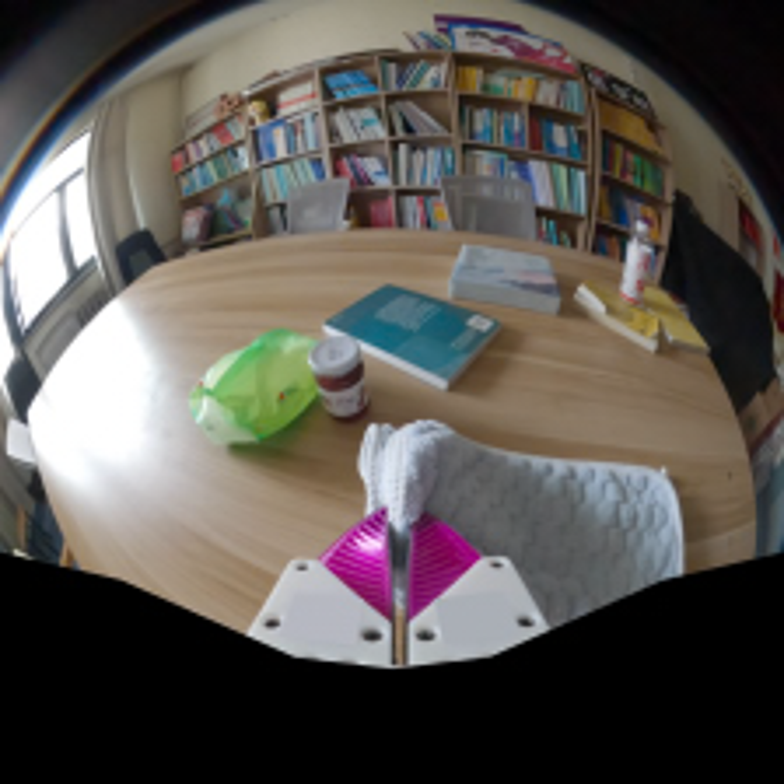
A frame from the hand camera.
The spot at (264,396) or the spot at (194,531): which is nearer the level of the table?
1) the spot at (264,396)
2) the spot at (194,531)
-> 2
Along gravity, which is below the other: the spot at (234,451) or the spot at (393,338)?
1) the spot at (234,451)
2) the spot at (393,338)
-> 1
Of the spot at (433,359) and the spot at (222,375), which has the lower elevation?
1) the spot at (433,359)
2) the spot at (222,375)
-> 1
